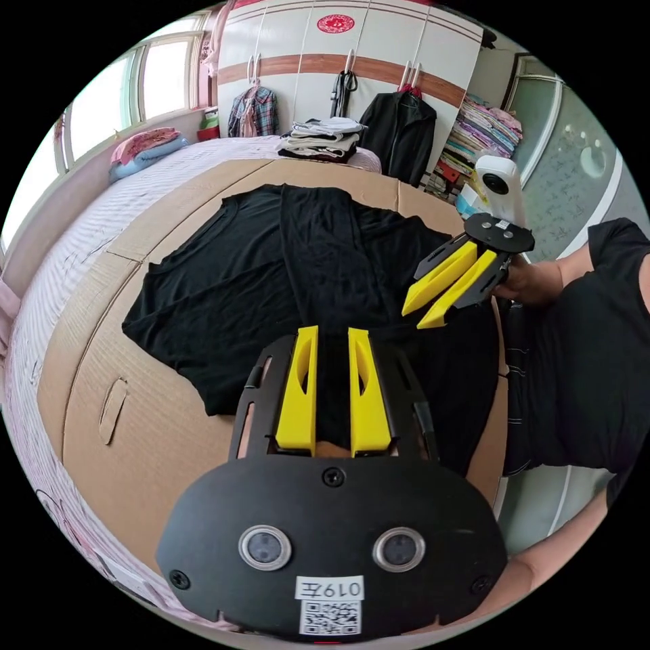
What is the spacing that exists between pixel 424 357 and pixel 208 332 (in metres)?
0.314

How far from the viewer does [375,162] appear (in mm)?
964

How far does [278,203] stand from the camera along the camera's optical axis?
1.387 ft

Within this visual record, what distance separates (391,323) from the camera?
0.918 ft

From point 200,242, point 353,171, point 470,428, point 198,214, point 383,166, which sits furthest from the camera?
point 383,166

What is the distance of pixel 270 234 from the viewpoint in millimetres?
352

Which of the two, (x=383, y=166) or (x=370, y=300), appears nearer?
(x=370, y=300)

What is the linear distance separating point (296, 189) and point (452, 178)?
7.624 feet

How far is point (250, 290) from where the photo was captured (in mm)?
278

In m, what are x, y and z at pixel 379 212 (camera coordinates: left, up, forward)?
(-0.131, 0.299, 0.427)

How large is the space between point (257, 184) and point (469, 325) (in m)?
0.714

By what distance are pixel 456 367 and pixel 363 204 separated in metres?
0.470

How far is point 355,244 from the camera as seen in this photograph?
1.168ft

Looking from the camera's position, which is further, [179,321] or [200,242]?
[200,242]

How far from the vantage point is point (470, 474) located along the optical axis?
0.187m

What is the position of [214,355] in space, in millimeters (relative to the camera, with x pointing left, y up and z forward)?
(149, -34, 224)

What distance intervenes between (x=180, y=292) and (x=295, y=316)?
0.700 ft

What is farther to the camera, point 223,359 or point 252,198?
point 252,198

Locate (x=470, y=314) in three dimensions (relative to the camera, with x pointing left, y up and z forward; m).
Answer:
(-0.288, 0.029, 0.325)

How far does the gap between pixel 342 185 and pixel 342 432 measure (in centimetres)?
67.2

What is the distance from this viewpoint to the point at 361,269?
323mm

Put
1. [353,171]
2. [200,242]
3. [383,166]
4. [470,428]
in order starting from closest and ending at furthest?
[470,428] < [200,242] < [353,171] < [383,166]

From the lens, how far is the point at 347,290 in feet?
0.971
